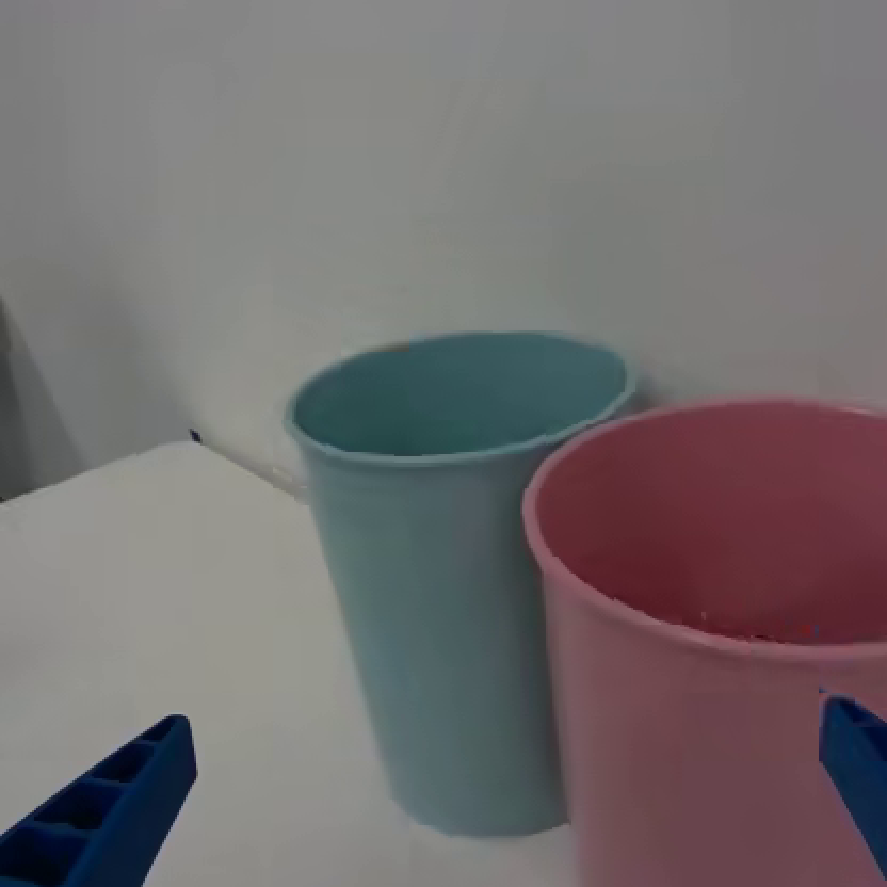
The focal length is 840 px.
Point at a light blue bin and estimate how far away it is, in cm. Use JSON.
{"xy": [416, 485], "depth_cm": 32.7}
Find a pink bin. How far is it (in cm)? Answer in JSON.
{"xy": [698, 608], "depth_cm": 37.7}
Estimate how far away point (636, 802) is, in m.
0.27
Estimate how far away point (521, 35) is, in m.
0.40
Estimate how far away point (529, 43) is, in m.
0.40
